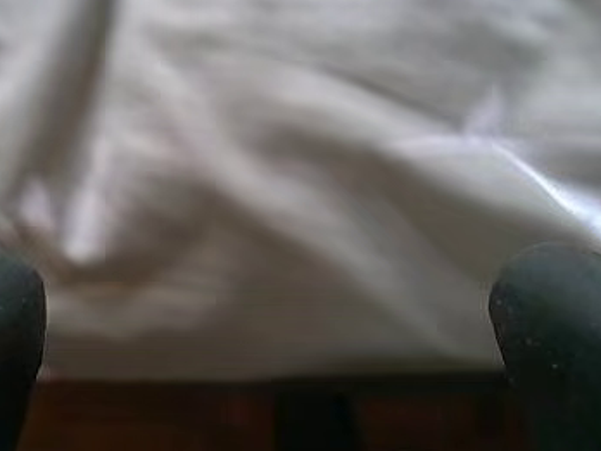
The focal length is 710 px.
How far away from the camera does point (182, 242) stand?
0.773ft

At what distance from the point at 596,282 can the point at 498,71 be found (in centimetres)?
16.5

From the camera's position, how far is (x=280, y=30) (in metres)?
0.24

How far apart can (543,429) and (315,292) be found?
150 millimetres

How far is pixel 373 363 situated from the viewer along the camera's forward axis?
26.0 cm

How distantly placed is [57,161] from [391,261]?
117mm

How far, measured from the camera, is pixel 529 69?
0.24 metres

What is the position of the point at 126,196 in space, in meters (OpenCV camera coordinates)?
(-0.059, -0.010, 0.234)

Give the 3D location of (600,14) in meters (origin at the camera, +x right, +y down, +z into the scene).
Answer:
(0.098, -0.069, 0.247)

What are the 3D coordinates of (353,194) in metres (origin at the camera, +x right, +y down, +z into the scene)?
(0.016, -0.010, 0.234)

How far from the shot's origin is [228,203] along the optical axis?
23.3cm

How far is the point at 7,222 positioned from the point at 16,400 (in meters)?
0.16

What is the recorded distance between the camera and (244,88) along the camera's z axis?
236mm

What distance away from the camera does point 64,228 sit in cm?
23.4

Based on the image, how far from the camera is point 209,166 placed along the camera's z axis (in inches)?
9.19

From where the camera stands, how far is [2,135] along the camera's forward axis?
230mm

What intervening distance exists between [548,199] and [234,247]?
0.10 m

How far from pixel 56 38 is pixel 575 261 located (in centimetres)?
19.5
